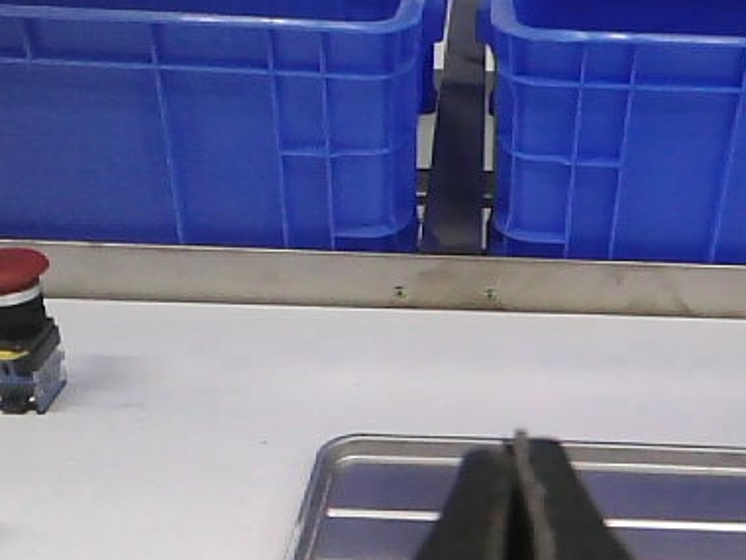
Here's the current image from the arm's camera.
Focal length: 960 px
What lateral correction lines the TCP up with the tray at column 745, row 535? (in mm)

That's 102 millimeters right.

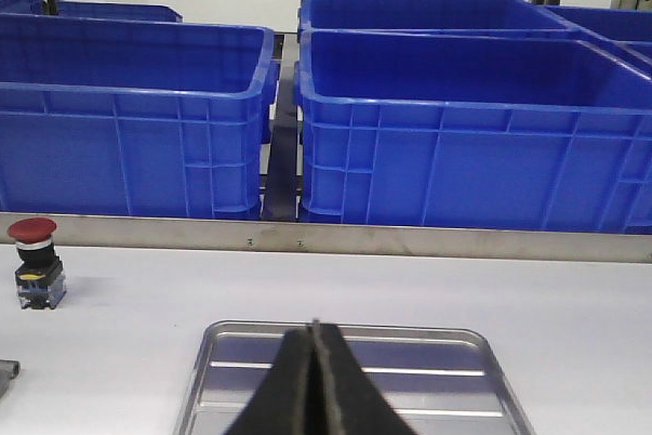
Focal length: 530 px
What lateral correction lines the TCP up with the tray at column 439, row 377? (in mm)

That's 102 millimeters right.

